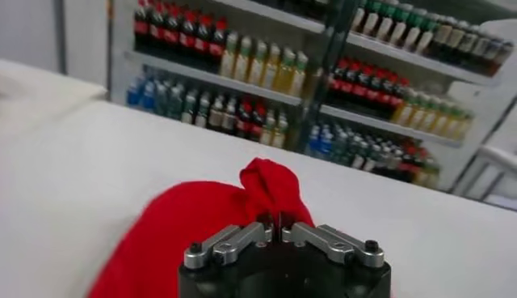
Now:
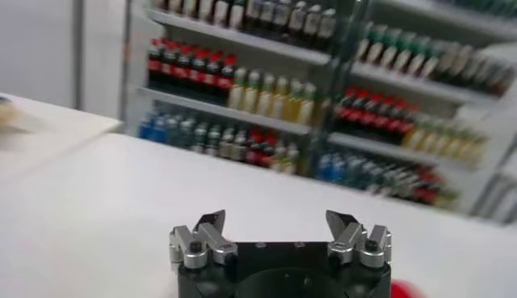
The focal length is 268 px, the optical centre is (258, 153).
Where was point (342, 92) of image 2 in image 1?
[336, 63]
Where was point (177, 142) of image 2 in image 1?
[167, 108]
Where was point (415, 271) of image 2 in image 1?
[385, 241]
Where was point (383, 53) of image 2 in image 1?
[380, 24]
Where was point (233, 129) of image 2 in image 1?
[223, 97]
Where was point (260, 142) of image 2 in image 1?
[251, 111]
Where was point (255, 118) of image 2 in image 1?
[246, 87]
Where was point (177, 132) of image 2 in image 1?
[166, 99]
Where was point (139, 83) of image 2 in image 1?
[126, 46]
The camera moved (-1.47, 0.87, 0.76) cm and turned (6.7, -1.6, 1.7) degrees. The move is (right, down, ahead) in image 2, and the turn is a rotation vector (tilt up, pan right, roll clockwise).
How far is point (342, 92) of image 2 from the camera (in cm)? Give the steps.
Same point in image 1: (336, 63)
Lens distortion: small
Corrected for the turn = (336, 63) rotated by (-6.7, 1.6, -1.7) degrees = (339, 94)
Parallax in x = 339 − 342 = -3 px, too small to triangulate
Estimated depth ≈ 126.0 cm
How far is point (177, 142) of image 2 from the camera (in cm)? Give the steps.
Same point in image 1: (167, 108)
Lens distortion: small
Corrected for the turn = (167, 108) rotated by (-6.7, 1.6, -1.7) degrees = (176, 143)
Parallax in x = 176 − 177 = -1 px, too small to triangulate
Estimated depth ≈ 142.1 cm
